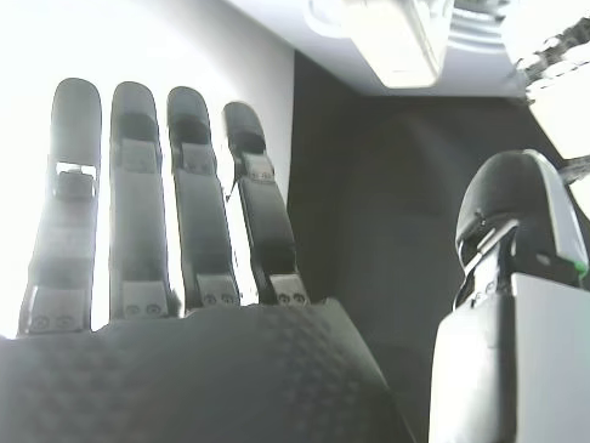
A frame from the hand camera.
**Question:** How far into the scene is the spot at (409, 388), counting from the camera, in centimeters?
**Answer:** 78.1

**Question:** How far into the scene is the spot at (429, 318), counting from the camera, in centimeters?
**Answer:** 75.6

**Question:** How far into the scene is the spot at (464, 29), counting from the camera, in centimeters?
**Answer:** 30.7

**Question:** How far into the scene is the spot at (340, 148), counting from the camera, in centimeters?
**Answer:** 75.7

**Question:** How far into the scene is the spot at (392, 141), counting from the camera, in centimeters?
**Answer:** 75.4

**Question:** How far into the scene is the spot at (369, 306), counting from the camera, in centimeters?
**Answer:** 77.1

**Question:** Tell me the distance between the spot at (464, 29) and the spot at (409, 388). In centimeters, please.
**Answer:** 69.7

